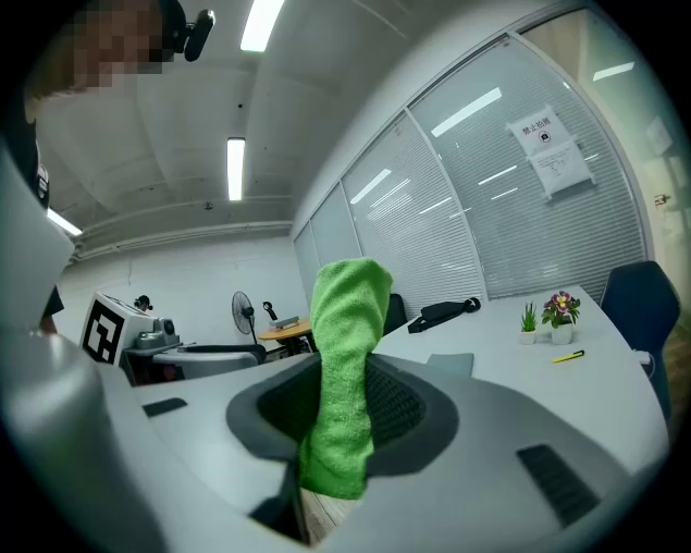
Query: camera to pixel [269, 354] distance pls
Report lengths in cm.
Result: 308.0 centimeters
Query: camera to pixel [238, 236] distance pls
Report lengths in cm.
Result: 314.9 centimeters
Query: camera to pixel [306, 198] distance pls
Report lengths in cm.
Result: 267.4 centimeters
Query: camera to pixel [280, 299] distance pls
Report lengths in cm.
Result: 336.0 centimeters
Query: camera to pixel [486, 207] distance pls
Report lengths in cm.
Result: 77.6 centimeters
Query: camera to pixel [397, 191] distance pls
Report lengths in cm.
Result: 127.6 centimeters
